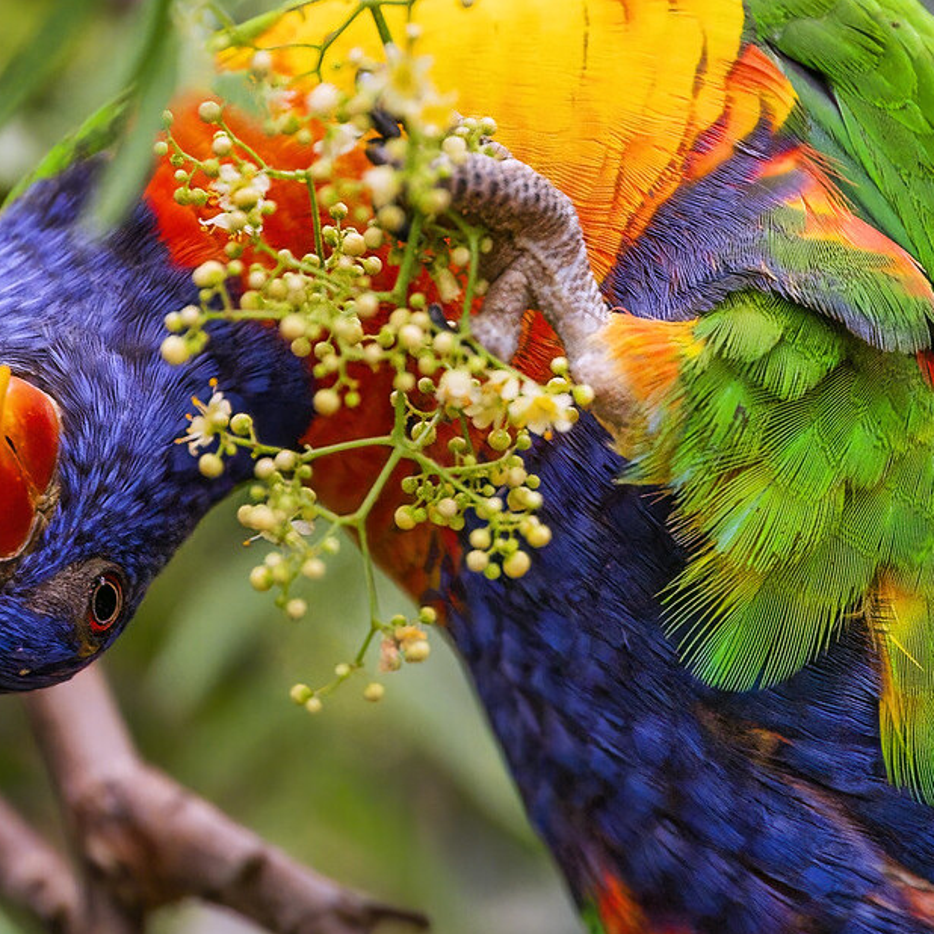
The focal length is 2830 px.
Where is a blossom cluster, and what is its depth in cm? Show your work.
Position in the image: (363, 361)
Opposite edges: (301, 95), (425, 653)
Size in pixels = sqrt((425 - 301)^2 + (653 - 95)^2) = 572 px
Physical size: about 5.2 cm
Distance from the camera = focal length * physical size / size in pixels = 2830 * 5.2 / 572 = 25.7 cm
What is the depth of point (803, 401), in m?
0.32
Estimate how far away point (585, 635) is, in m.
0.34
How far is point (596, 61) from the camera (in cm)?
32.6
